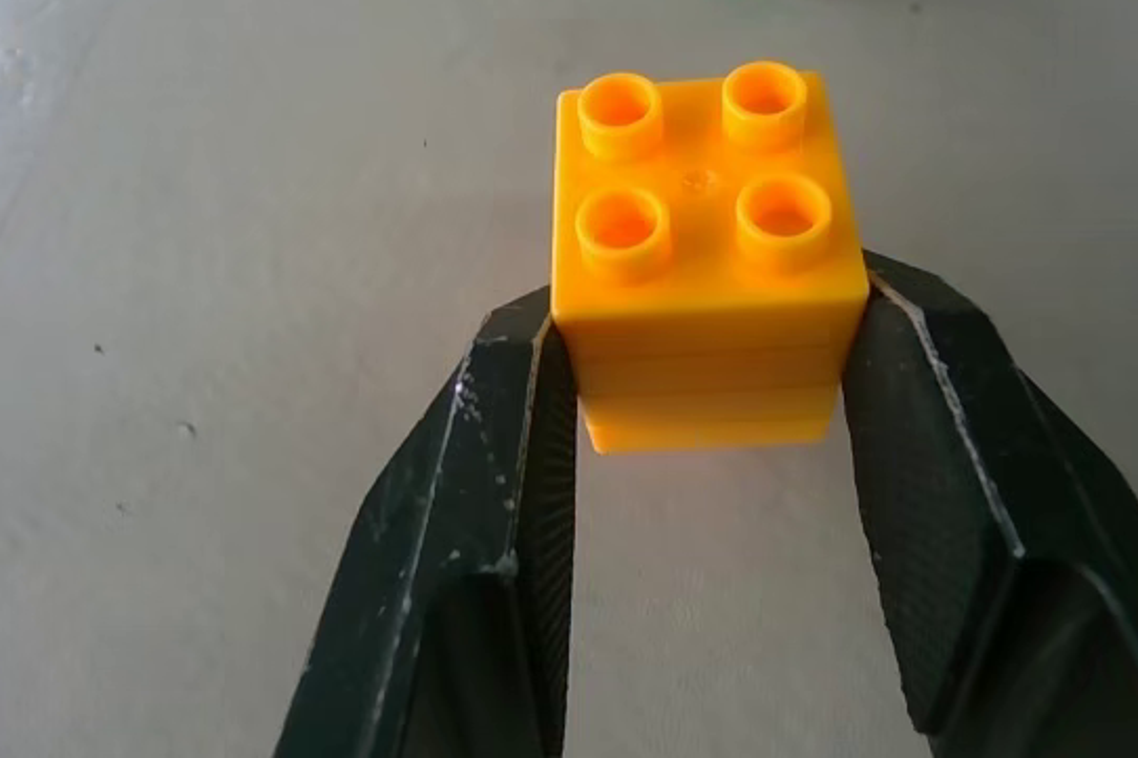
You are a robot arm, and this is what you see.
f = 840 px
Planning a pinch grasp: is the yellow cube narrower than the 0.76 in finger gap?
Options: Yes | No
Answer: No
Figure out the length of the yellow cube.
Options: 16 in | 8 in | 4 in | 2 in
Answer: 2 in
